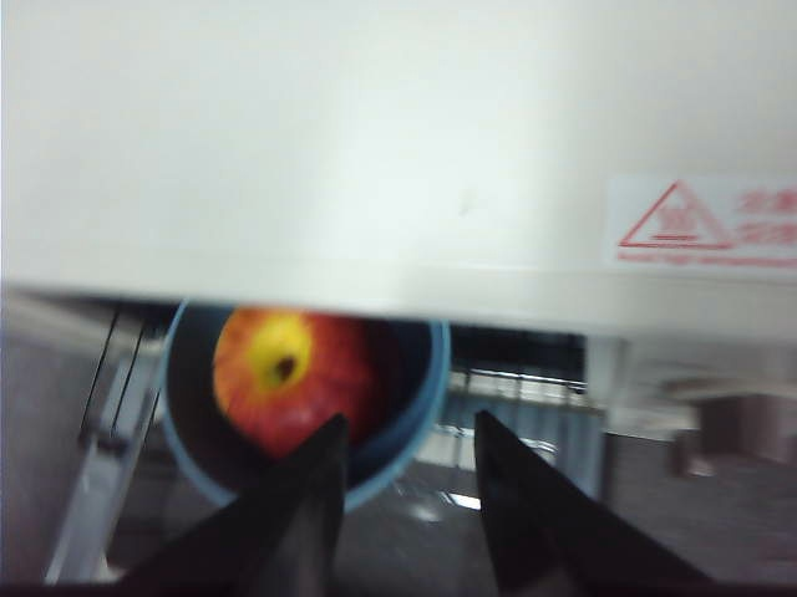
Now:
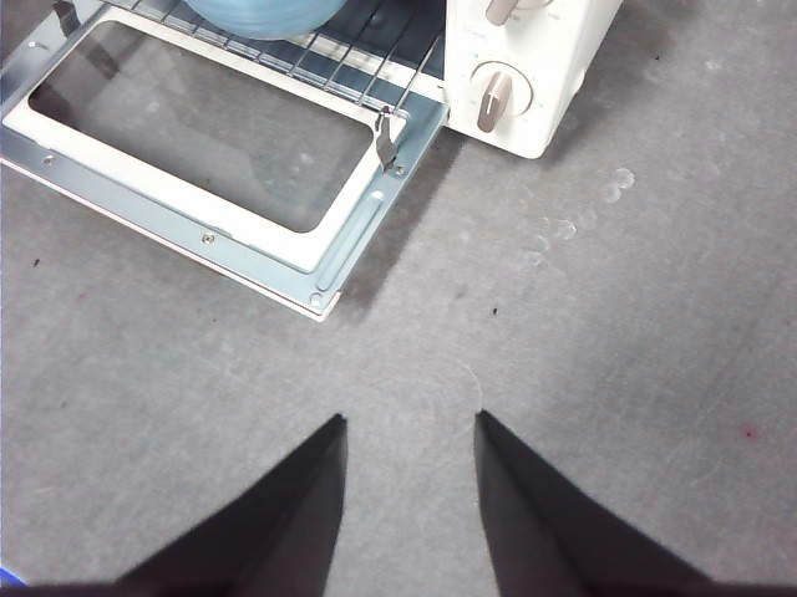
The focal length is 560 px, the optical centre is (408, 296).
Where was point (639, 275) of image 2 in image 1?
out of view
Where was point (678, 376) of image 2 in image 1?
out of view
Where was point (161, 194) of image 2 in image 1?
out of view
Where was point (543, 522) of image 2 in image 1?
on the gripper
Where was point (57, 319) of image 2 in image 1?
out of view
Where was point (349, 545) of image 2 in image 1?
out of view
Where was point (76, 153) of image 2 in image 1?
out of view
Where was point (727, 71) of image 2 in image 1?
out of view
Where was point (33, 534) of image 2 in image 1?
out of view
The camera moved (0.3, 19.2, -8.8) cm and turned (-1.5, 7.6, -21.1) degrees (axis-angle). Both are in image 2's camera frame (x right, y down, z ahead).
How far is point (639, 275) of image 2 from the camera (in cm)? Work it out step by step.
Match in image 1: out of view, so can't triangulate
Depth by eye ≈ 35.9 cm
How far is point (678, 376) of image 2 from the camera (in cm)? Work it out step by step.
Match in image 1: out of view, so can't triangulate
Depth by eye ≈ 33.5 cm
